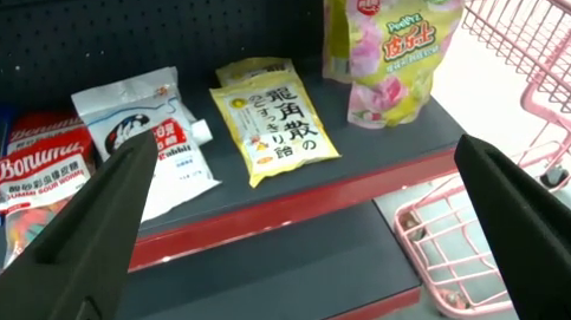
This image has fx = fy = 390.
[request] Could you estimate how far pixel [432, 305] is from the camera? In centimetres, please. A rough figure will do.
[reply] 92 cm
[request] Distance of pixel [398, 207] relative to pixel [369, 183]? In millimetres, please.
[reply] 423 mm
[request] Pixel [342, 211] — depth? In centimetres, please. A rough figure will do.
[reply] 95 cm
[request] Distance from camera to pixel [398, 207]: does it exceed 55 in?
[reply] no
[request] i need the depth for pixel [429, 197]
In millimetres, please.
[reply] 1003 mm
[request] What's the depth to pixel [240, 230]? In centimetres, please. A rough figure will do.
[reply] 51 cm
